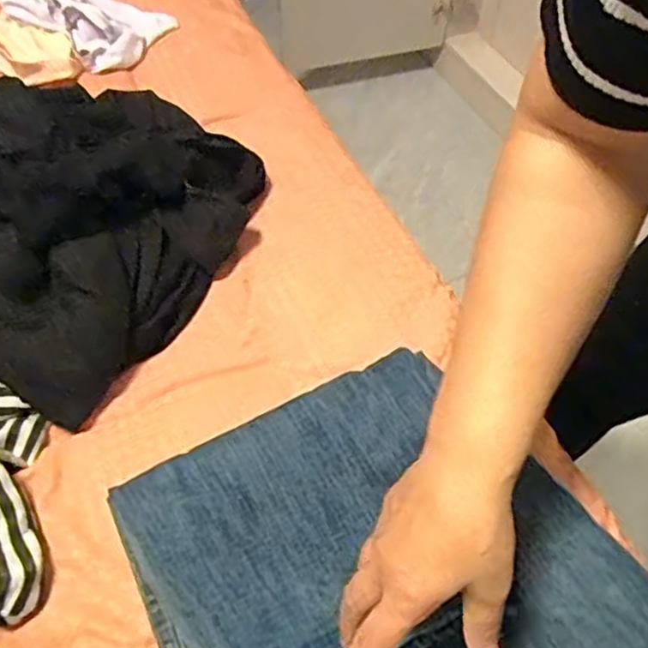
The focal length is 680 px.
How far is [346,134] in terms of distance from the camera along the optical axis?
162.7 cm

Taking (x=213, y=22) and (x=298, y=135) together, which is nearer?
(x=298, y=135)

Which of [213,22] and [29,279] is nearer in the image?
[29,279]

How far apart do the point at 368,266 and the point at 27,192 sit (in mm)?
334

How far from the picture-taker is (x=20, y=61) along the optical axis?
0.878 metres

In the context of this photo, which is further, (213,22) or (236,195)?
(213,22)

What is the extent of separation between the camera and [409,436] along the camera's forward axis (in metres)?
0.529

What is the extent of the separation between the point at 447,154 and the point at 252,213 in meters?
0.985

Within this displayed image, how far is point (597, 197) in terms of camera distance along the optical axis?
353mm

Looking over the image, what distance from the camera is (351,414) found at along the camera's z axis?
53.7 centimetres

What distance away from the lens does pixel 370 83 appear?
1.748 meters

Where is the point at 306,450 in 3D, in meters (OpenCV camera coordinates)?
(-0.014, 0.095, 0.526)

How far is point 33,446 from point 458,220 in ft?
3.497

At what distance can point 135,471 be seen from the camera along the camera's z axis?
58.5 centimetres

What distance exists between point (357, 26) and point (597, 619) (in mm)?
1393

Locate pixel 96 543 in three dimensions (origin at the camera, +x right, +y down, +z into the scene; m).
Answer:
(-0.179, 0.171, 0.545)

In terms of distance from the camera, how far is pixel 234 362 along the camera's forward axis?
2.092 ft

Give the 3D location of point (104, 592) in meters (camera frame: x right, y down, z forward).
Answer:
(-0.165, 0.200, 0.523)

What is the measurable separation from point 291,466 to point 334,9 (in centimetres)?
125.7

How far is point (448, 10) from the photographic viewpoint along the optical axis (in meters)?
1.612

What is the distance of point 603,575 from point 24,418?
18.68 inches

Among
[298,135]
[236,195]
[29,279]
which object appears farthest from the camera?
[298,135]

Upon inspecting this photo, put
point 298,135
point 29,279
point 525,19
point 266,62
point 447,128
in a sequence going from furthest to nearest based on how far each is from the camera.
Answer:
point 447,128, point 525,19, point 266,62, point 298,135, point 29,279
